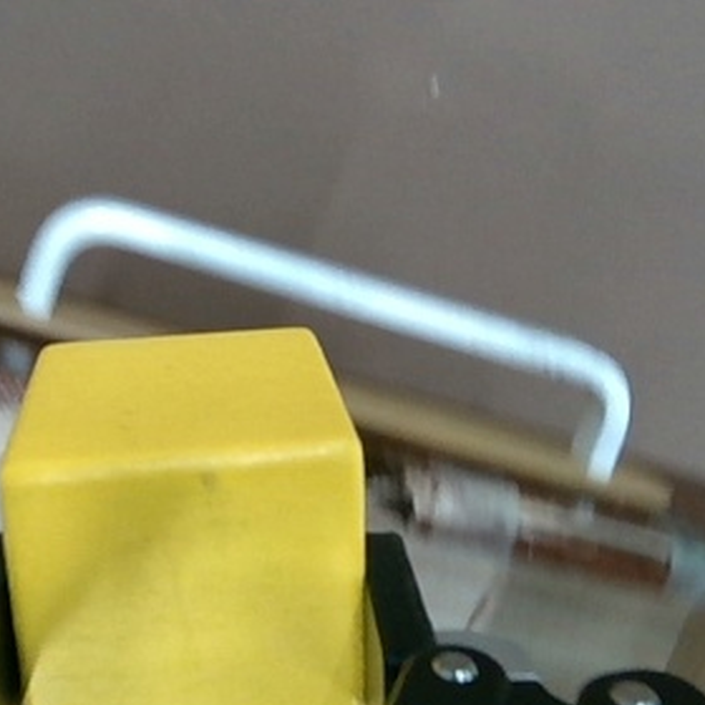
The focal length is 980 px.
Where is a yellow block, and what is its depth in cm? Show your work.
Position in the image: (182, 472)
Edge pixels: (9, 561), (360, 531)
Apparent size = √((360 - 9)² + (561 - 531)²) = 352 px
Actual size ≈ 4.7 cm
Depth = focal length · actual size / apparent size = 980 · 4.7 / 352 = 13.1 cm
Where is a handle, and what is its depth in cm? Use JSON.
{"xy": [81, 225], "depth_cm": 23.6}
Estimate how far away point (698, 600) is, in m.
0.23
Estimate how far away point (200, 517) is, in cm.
13.0
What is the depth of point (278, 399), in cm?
14.4
